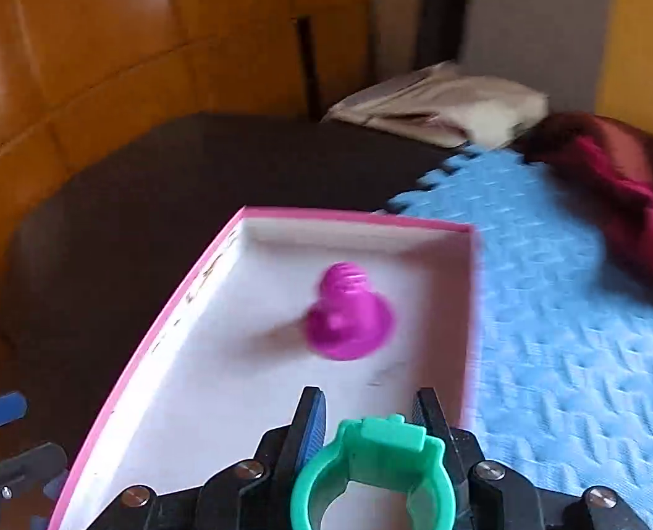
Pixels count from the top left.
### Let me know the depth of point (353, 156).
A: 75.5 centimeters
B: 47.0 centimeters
B

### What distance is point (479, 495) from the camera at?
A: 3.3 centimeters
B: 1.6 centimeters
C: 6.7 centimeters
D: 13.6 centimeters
C

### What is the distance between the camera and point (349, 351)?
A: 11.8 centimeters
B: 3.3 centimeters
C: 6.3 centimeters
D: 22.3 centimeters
D

